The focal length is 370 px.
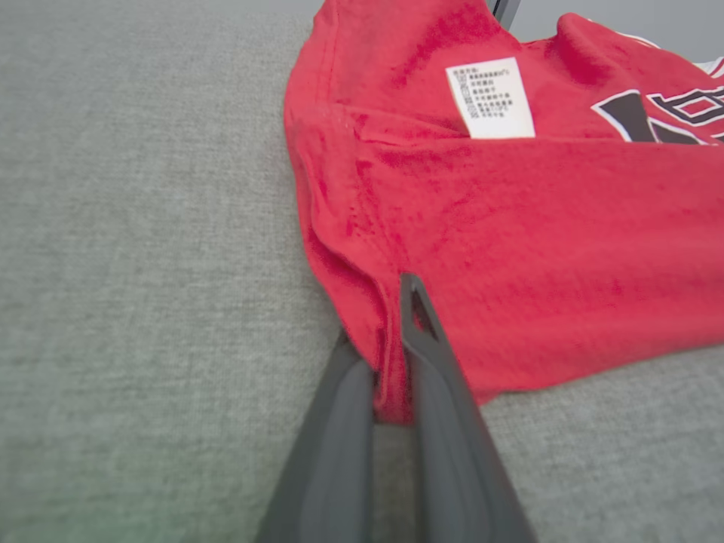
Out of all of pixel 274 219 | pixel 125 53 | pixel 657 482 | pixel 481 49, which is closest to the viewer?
pixel 657 482

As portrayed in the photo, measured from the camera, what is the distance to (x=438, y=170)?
11.9cm

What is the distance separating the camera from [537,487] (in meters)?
0.074

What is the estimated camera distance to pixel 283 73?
163 millimetres

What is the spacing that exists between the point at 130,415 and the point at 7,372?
0.090 feet

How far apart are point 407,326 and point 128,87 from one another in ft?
0.463

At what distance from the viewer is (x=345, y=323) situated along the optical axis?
0.277 ft

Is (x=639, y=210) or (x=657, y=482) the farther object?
(x=639, y=210)

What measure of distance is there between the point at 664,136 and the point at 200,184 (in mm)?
201

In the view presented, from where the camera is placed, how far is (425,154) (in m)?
0.119

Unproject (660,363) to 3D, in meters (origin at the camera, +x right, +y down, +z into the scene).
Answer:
(0.081, 0.025, 0.092)

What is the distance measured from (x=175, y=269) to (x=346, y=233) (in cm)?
4.3

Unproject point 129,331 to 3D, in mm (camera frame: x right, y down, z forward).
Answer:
(-51, 13, 86)

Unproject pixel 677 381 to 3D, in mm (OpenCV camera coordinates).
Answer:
(84, 30, 89)

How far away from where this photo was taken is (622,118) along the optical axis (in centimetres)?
15.5

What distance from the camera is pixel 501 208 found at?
113mm

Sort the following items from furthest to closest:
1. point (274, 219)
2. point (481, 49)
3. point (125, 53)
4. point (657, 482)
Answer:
point (481, 49) > point (125, 53) > point (274, 219) > point (657, 482)

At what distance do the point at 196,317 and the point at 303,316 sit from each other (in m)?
0.024

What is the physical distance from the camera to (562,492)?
7.4 cm

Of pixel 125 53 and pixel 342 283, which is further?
pixel 125 53

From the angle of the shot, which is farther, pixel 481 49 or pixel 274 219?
pixel 481 49

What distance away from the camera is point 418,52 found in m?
0.174

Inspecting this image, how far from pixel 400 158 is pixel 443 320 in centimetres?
5.7
